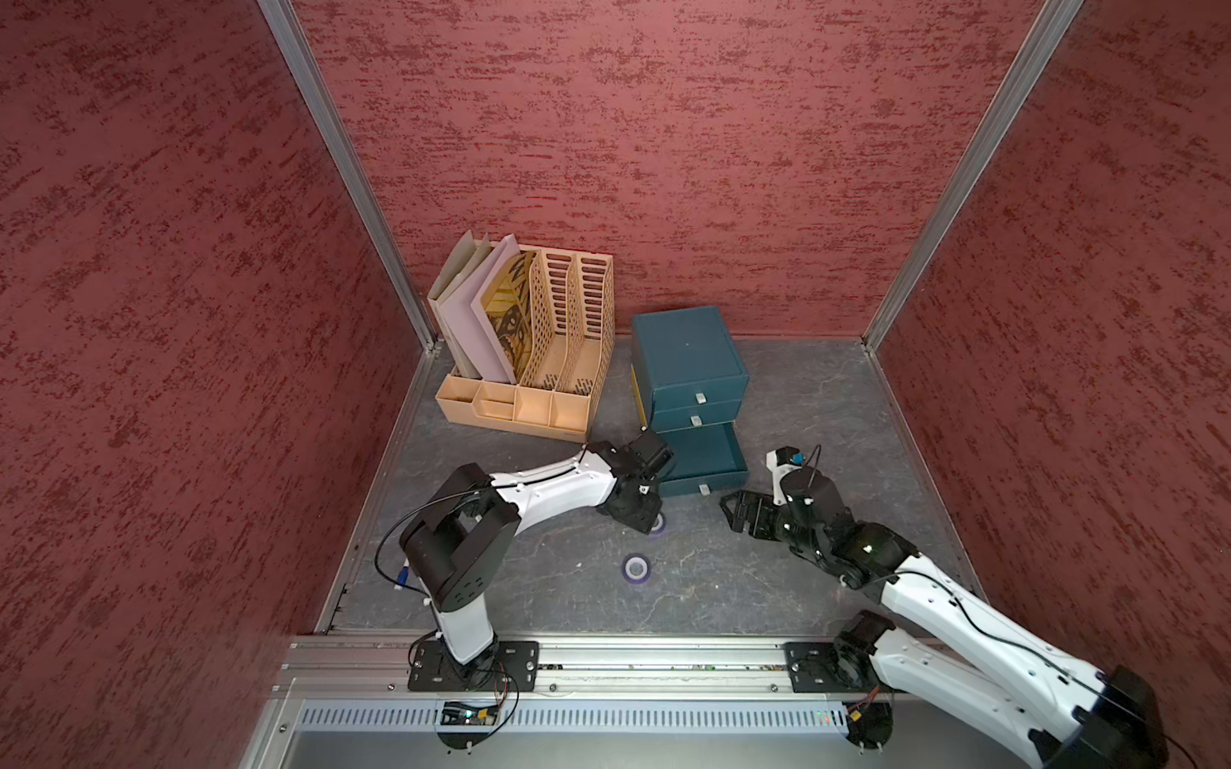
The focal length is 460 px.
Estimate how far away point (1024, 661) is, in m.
0.448
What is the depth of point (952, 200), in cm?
95.0
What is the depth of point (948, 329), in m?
0.994
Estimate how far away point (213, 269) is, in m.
0.624
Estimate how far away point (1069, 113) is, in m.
0.715
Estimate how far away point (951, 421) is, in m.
0.973
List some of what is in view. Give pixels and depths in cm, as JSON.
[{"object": "purple tape roll", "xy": [636, 568], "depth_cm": 85.7}, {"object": "aluminium front rail", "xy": [585, 686], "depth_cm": 74.8}, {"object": "grey-beige folder", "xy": [470, 251], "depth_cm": 96.8}, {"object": "yellow patterned book", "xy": [508, 304], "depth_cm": 100.6}]
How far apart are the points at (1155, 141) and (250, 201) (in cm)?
124.3
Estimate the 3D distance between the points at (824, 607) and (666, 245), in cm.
79.4
